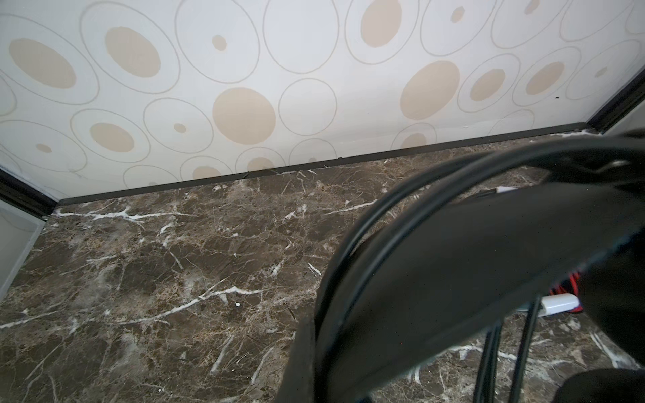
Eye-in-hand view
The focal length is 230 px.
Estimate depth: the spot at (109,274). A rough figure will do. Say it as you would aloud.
thirty-five centimetres
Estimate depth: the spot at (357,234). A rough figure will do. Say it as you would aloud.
eight centimetres
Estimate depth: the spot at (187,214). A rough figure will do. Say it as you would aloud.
forty-one centimetres
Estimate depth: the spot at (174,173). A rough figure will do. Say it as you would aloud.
forty-six centimetres
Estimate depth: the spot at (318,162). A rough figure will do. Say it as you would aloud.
forty-nine centimetres
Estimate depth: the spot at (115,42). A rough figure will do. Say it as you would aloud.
twenty-eight centimetres
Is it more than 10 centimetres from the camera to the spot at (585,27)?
yep
